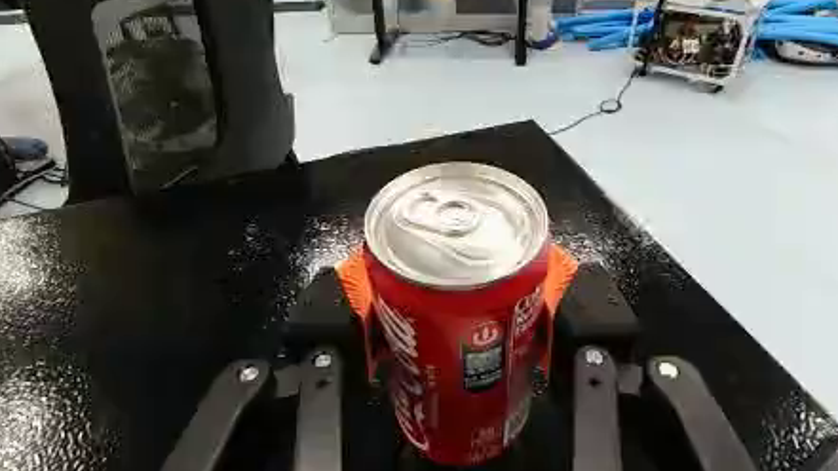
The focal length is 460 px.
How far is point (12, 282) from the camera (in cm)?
29.0
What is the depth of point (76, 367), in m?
0.239
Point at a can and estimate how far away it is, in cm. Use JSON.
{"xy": [455, 230], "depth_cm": 13.6}
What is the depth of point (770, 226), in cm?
154.5
